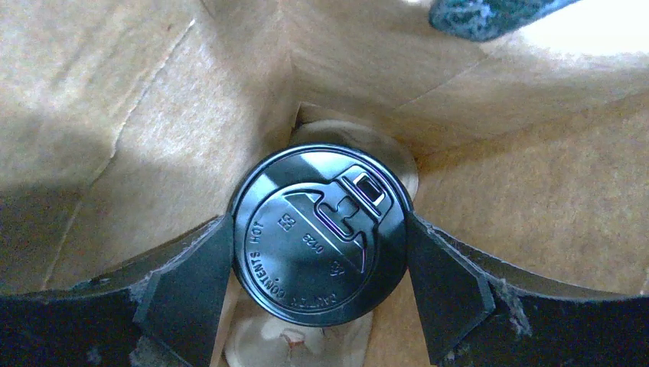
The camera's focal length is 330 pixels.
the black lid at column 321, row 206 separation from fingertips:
0.7 cm
